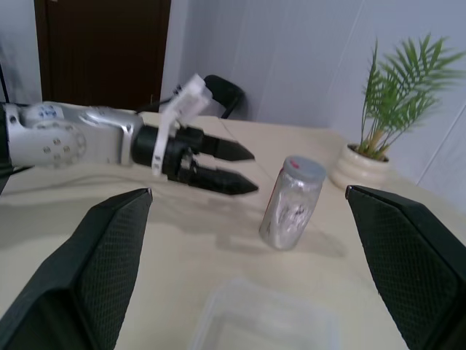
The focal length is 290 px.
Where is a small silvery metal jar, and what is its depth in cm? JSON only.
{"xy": [301, 176], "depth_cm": 33.1}
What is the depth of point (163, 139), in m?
0.30
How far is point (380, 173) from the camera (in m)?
0.54
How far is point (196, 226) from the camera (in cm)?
37.0
